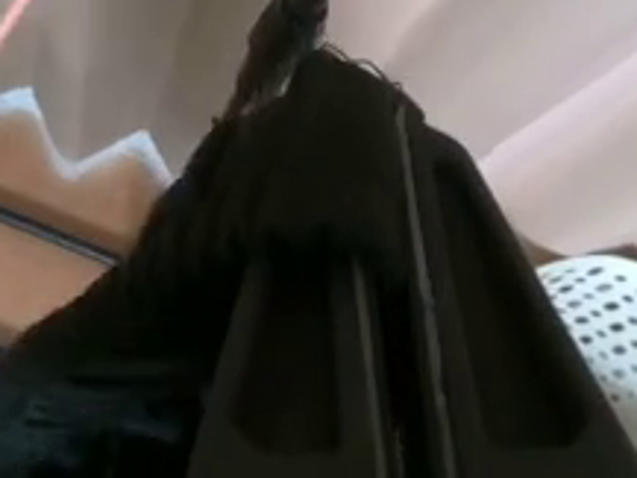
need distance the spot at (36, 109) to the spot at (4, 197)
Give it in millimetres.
Approximately 134mm.
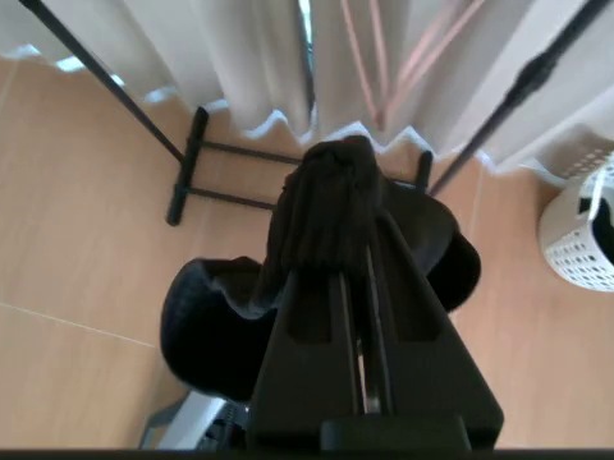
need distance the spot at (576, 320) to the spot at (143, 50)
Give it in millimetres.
Approximately 1512mm.
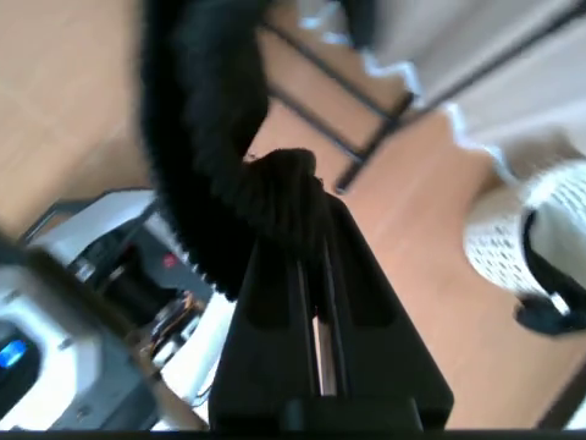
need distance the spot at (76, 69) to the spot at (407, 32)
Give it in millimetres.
Approximately 979mm.
